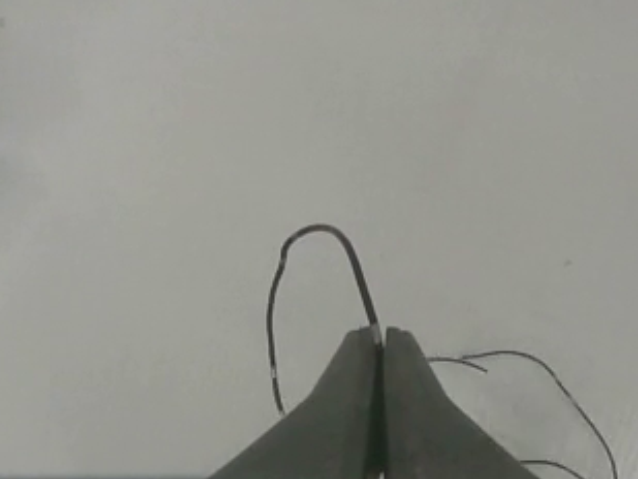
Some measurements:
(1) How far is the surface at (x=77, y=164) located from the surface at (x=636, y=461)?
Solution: That's roughly 36.3 cm.
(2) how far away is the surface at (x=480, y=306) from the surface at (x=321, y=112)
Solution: Best guess: 14.9 cm.
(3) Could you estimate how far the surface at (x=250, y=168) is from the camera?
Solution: Somewhere near 48.3 cm.
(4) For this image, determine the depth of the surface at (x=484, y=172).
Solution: 45.5 cm, roughly.
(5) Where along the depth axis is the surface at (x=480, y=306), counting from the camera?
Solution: Depth: 43.7 cm.
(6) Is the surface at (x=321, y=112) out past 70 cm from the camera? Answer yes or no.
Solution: No
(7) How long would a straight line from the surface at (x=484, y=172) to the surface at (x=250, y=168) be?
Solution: About 13.6 cm apart.
